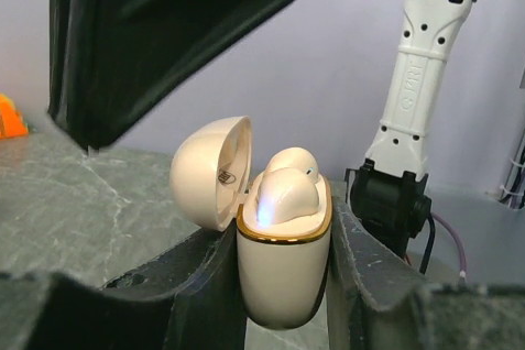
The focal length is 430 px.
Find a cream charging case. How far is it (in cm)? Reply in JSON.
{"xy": [284, 216], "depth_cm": 9.7}
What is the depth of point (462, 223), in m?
0.688
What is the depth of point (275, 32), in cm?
74.1
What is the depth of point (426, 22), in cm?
42.7
